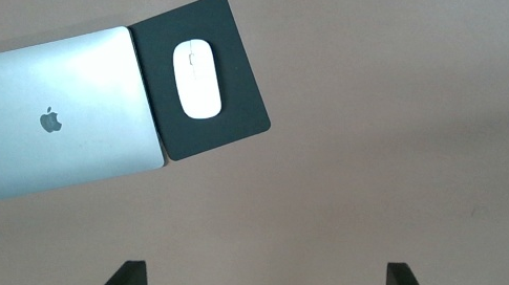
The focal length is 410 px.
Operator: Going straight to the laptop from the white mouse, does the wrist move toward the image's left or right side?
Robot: left
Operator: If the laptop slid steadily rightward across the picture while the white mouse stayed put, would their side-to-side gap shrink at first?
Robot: yes
